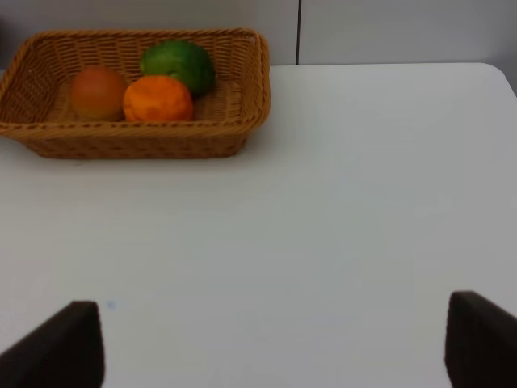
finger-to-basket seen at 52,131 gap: 44 cm
